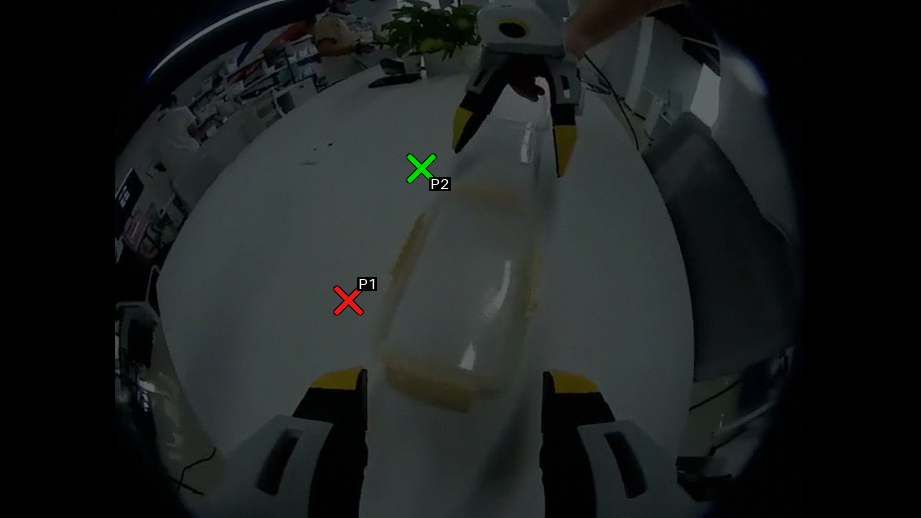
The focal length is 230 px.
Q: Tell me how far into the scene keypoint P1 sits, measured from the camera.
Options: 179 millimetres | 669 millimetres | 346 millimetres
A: 179 millimetres
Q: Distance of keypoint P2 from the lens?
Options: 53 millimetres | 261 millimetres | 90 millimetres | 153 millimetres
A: 261 millimetres
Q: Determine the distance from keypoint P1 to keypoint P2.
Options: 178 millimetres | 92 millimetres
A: 178 millimetres
